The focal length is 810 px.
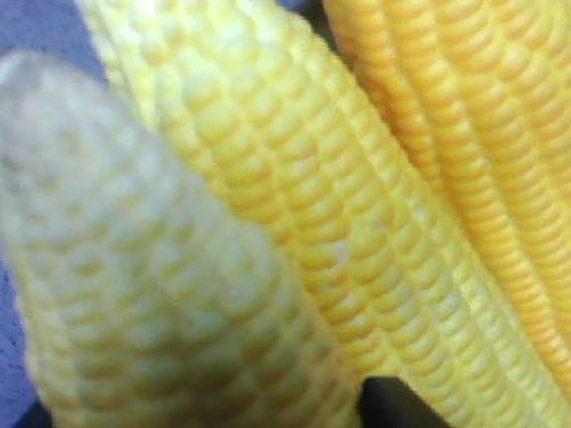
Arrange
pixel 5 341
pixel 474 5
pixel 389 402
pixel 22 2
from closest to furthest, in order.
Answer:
pixel 389 402 < pixel 474 5 < pixel 5 341 < pixel 22 2

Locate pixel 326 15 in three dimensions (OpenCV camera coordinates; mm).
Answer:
(8, -38, 159)

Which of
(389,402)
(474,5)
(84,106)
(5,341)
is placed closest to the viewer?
(84,106)

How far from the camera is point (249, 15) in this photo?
12.8 centimetres

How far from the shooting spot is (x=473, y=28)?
14.3 centimetres

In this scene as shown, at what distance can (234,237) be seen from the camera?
3.89 inches

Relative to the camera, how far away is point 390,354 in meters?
0.146

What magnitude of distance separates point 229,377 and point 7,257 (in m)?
0.030

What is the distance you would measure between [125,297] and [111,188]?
0.50 inches

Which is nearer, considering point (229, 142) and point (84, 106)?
point (84, 106)

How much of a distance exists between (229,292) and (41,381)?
26 mm

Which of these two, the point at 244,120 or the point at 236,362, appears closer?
the point at 236,362

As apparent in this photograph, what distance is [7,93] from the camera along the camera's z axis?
0.088m

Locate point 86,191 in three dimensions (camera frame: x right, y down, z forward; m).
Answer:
(-0.022, -0.002, 0.089)

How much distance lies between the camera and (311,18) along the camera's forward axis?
0.165 meters

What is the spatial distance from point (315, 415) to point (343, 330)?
0.039m

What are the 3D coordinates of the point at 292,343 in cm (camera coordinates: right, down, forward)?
(0.1, 1.6, 10.2)

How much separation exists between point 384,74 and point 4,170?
0.266ft

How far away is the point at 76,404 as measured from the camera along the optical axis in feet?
0.318

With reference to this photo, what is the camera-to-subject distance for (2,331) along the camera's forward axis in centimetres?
28.6

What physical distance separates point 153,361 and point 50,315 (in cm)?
1.3

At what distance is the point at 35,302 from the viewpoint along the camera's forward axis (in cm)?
9.4

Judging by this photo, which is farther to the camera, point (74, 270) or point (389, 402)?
point (389, 402)
